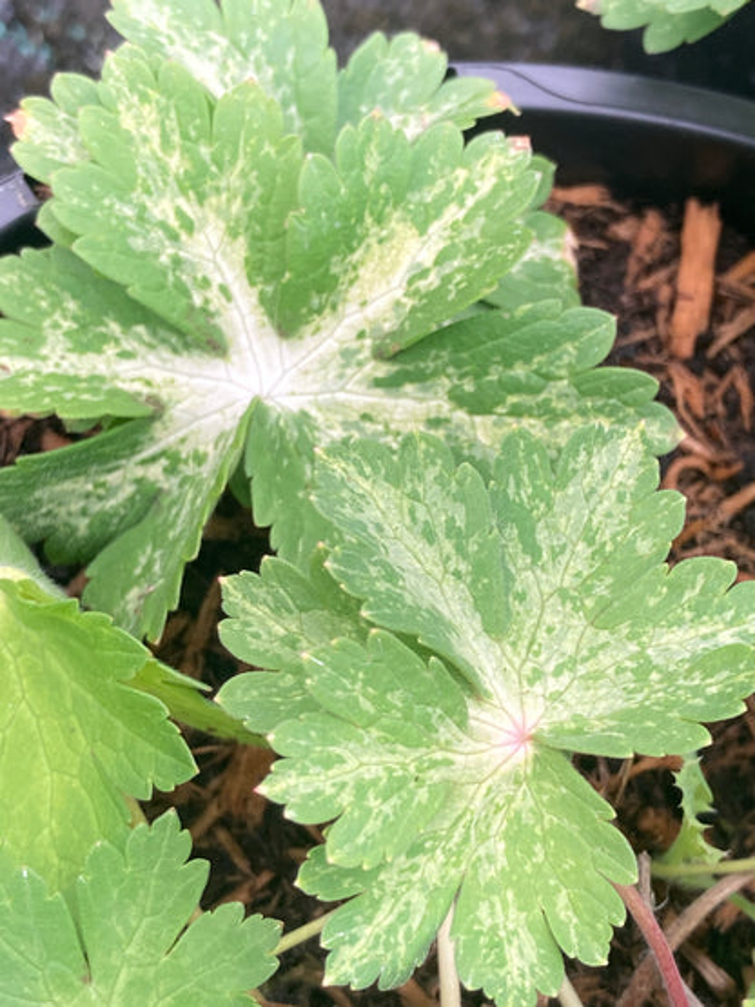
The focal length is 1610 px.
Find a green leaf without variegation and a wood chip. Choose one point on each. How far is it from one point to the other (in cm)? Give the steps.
Green leaf without variegation: pixel (692, 819), depth ≈ 27.4 cm
Wood chip: pixel (694, 278), depth ≈ 35.2 cm
Gap in the image plane ≈ 10.4 cm
Depth gap = 35.2 − 27.4 = 7.8 cm
Total distance = √(gap in the image plane² + depth gap²) = √(10.4² + 7.8²) = 13.0 cm
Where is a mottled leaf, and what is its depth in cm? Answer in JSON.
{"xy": [411, 86], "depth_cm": 29.7}
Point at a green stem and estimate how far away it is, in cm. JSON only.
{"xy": [193, 706], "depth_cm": 27.1}
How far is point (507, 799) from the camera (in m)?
0.247
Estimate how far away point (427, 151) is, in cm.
27.6
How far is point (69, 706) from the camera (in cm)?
25.7
